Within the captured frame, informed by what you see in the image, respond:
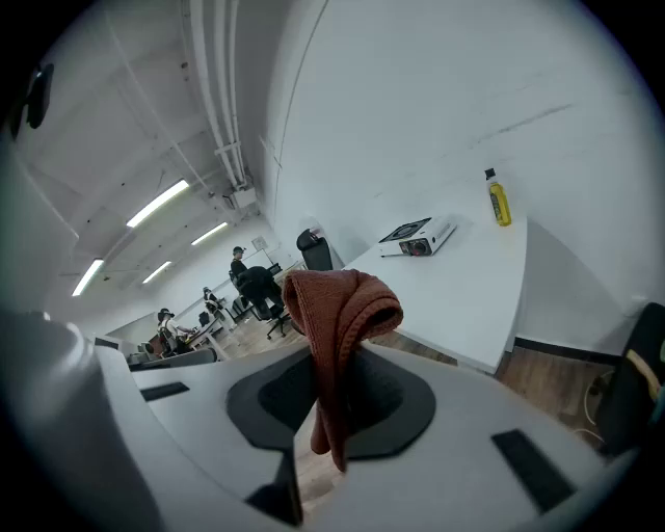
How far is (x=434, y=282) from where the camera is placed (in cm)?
40.0

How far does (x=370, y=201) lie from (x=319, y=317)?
1.065m

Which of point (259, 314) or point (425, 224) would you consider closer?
point (425, 224)

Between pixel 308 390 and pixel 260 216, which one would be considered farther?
pixel 260 216

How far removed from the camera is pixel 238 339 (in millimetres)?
3297

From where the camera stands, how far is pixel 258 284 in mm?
2173

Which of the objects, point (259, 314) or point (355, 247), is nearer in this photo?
point (355, 247)

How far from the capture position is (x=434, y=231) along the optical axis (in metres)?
0.536

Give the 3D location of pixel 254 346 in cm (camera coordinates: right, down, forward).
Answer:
(-151.3, 150.3, 255.9)

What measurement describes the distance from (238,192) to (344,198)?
3.017 meters

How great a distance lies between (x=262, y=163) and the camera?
226.4cm

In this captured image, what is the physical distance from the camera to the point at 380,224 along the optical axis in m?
1.070

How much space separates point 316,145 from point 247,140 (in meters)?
2.300

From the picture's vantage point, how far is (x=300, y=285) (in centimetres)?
9.7

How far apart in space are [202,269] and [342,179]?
18.117ft

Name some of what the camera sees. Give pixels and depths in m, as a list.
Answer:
- stove (417, 241): 0.550 m

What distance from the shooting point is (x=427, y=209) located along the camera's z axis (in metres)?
0.710

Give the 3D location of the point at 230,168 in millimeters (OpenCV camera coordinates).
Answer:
(-1704, -1584, 2031)
